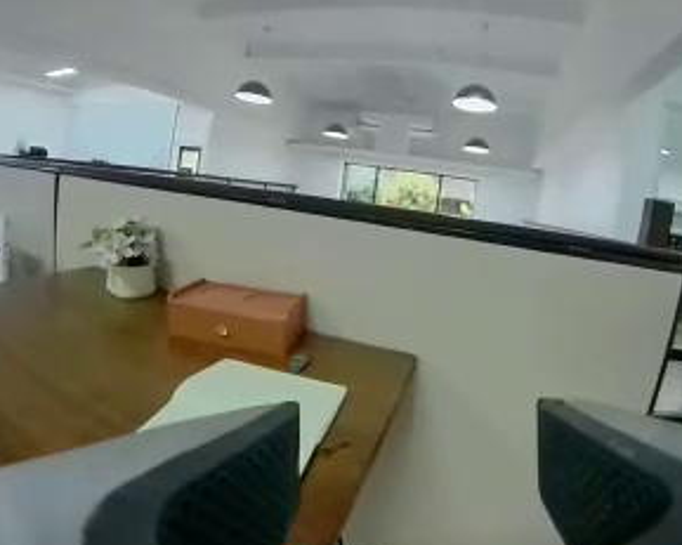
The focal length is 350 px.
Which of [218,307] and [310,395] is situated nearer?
[310,395]

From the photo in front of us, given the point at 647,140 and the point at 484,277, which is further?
the point at 647,140

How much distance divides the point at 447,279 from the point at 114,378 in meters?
0.585

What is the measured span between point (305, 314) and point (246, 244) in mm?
209

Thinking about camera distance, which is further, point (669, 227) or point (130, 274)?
point (669, 227)

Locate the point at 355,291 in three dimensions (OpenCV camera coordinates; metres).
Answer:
(0.028, 0.039, 0.733)

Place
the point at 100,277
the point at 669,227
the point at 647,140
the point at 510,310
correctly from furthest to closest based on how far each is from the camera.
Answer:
1. the point at 647,140
2. the point at 669,227
3. the point at 100,277
4. the point at 510,310

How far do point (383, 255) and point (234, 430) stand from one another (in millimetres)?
630

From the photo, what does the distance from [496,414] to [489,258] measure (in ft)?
1.098

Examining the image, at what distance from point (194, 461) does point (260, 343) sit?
23.82 inches

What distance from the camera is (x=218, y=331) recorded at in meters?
0.663

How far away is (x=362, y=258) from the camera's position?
2.349 ft

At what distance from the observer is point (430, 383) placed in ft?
2.342

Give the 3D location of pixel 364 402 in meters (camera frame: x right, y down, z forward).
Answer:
(0.032, 0.199, 0.537)

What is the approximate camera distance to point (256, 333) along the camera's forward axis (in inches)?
25.66

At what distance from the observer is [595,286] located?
1.845 ft

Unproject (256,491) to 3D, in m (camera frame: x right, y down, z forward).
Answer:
(-0.022, 0.052, 0.080)

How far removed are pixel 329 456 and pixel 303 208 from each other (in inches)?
19.32

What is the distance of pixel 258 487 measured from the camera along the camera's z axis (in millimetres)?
81

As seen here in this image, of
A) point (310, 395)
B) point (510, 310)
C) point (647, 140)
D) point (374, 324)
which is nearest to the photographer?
point (310, 395)

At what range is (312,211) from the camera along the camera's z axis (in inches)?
29.19

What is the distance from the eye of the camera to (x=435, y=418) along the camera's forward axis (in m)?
0.726

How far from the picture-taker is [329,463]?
0.405 metres
